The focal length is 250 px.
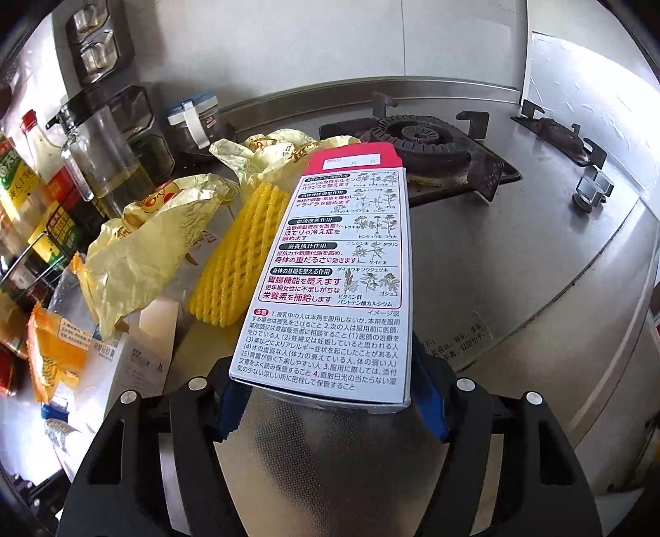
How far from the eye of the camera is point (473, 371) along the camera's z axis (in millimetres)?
124

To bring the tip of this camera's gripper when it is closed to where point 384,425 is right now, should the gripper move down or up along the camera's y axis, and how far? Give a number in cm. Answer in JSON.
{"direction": "down", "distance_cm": 4.5}

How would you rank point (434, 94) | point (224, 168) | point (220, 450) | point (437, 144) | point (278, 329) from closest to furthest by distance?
point (278, 329) → point (220, 450) → point (437, 144) → point (224, 168) → point (434, 94)

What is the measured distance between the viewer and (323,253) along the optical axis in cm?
9.9

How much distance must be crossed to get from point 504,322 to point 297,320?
5.04 inches

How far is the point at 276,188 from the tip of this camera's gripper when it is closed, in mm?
98

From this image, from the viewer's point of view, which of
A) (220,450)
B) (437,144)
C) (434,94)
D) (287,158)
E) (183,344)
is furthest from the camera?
(434,94)

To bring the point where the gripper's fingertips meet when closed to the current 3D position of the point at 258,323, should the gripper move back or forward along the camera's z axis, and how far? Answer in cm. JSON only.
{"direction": "back", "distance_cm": 4.1}

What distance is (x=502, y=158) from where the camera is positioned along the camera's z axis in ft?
0.820

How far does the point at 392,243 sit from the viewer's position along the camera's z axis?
0.094 meters

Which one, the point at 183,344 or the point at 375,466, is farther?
the point at 183,344

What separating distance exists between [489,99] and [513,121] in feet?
0.690

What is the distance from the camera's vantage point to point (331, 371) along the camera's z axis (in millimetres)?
73

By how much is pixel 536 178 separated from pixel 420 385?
30.9cm

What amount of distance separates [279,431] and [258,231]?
11.5cm

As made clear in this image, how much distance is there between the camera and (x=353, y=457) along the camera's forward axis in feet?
0.346

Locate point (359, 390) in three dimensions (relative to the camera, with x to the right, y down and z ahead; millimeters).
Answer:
(9, 34, 67)

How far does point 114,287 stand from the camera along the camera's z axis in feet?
0.311

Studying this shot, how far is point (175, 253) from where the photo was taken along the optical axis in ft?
0.404

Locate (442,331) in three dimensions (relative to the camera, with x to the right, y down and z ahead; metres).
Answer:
(0.065, 0.034, 0.132)

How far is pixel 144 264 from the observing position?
106 mm

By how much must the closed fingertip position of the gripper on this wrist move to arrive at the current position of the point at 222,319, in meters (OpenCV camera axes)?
(-0.064, -0.008, 0.010)

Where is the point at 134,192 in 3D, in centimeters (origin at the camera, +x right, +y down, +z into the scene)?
(-23.9, -9.7, 23.3)

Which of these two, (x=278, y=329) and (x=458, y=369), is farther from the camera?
(x=458, y=369)

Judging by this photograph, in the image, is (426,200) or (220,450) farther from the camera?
(426,200)

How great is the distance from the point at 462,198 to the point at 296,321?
0.195 m

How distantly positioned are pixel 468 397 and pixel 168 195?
0.211m
